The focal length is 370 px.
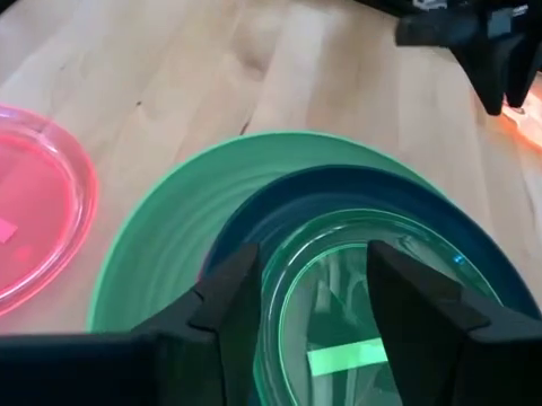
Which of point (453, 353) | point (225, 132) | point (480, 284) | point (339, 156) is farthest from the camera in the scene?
point (225, 132)

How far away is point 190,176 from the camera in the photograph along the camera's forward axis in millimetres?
216

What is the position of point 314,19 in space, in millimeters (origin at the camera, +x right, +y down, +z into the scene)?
(53, -224, 441)

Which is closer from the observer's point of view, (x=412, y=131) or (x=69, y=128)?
(x=69, y=128)

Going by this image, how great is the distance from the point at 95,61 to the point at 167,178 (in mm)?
183

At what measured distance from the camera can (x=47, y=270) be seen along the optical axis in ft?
0.712

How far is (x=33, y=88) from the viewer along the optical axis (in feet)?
0.938

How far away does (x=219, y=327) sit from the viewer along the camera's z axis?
61 mm

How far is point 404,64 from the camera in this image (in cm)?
43.7

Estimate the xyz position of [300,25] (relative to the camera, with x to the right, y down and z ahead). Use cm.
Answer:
(3.5, -21.0, 42.7)

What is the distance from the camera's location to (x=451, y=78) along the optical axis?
1.469ft

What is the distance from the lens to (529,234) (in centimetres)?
33.6

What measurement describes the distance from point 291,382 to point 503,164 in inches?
13.47

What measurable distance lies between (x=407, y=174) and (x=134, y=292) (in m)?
0.196

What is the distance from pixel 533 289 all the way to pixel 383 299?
0.291 meters

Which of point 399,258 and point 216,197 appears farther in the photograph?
point 216,197

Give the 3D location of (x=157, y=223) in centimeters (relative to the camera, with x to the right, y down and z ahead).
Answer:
(-6.3, 1.2, 20.2)

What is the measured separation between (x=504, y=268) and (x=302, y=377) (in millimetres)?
144

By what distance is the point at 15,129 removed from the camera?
10.25 inches

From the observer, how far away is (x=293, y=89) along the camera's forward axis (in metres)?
0.360

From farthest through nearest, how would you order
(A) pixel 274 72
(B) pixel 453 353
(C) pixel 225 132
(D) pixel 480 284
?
(A) pixel 274 72 → (C) pixel 225 132 → (D) pixel 480 284 → (B) pixel 453 353

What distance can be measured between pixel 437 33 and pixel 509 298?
18.7cm

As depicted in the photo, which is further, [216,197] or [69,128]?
[69,128]
